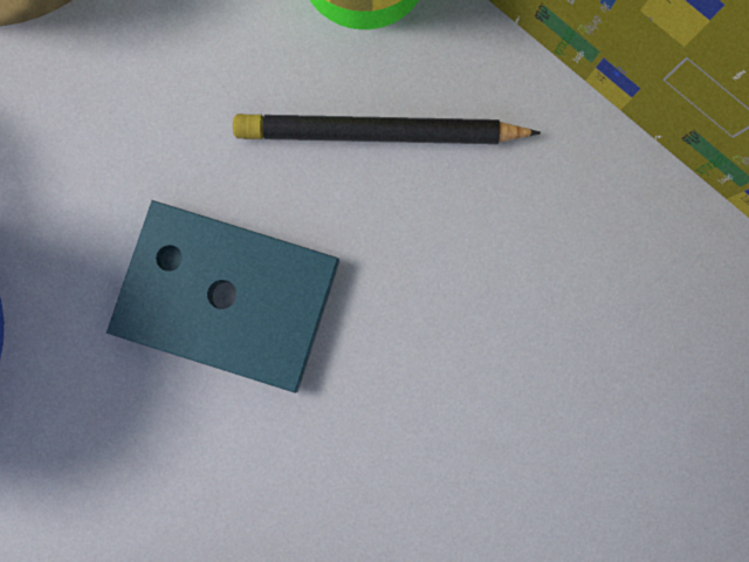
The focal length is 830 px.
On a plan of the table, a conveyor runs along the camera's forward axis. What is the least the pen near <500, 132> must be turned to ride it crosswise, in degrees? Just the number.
1
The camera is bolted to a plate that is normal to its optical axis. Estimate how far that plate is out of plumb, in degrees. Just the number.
85
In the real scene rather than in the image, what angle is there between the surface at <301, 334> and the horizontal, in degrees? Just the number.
0
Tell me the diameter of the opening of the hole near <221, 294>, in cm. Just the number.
1
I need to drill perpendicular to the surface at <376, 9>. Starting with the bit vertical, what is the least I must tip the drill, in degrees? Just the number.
89
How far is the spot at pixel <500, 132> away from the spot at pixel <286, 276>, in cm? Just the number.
8
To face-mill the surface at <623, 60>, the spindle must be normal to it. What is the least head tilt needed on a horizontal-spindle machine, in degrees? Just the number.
0
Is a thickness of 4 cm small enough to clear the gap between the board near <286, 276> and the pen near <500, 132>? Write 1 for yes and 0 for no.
0
